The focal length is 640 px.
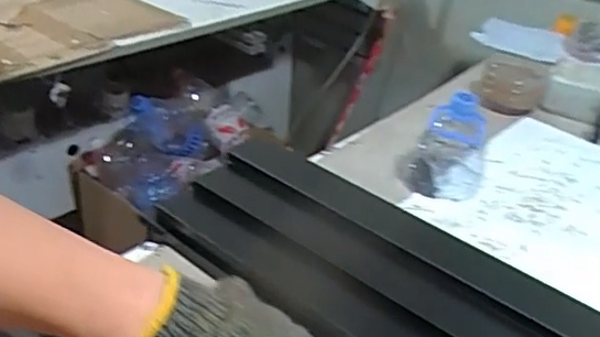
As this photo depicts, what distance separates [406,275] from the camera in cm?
63.9

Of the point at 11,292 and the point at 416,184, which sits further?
the point at 416,184

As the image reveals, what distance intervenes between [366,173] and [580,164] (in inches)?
12.38

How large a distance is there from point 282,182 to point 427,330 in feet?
0.800

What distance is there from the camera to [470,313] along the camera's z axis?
58.5cm

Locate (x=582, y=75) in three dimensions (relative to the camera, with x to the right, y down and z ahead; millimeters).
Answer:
(462, -151, 1009)

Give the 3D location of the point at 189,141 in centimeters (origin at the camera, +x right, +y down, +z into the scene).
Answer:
(-28.0, -6.7, 174.6)

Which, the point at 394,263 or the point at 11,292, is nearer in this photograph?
the point at 11,292

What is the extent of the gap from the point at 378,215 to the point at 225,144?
1105mm

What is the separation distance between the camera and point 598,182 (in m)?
0.845

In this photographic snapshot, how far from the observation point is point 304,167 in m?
0.739

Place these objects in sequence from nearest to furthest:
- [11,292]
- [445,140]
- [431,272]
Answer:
[11,292] → [431,272] → [445,140]

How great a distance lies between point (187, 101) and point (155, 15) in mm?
399

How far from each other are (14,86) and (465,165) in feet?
4.175

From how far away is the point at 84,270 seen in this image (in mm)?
322

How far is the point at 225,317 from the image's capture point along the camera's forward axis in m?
0.334

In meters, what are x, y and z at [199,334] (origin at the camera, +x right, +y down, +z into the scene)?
(-0.048, 0.082, 0.320)

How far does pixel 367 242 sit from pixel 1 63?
797 millimetres

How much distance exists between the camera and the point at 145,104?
167.6cm

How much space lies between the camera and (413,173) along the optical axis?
83.5cm

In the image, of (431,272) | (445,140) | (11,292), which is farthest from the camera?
(445,140)

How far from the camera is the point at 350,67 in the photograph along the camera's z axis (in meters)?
1.979

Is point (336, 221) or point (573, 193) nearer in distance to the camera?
point (336, 221)
